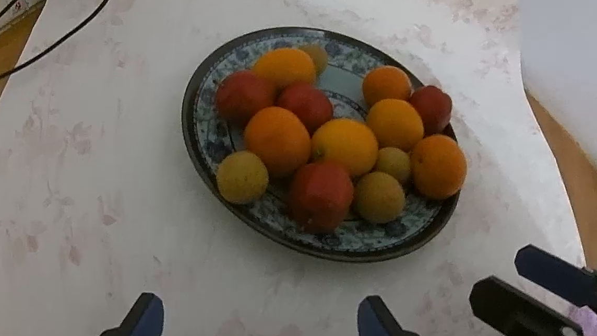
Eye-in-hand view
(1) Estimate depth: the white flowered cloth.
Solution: About 158 mm.
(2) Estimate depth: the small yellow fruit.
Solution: About 136 mm.
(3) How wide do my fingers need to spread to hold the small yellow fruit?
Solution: About 23 mm.
